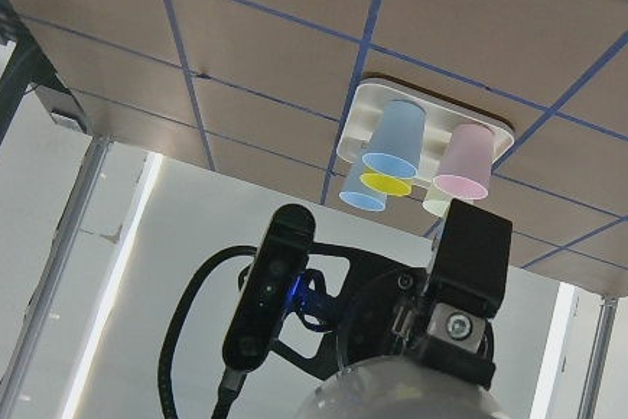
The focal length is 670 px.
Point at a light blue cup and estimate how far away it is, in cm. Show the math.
Position in the image: (393, 153)
Opposite edges: (387, 173), (410, 103)
Size in pixels = √((410 - 387)² + (173 - 103)²) = 74 px
Real size ≈ 9.6 cm
Depth = focal length × real size / size in pixels = 670 × 9.6 / 74 = 86.9 cm
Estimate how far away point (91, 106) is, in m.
1.23
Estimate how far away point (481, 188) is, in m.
0.89
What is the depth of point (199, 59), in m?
0.93
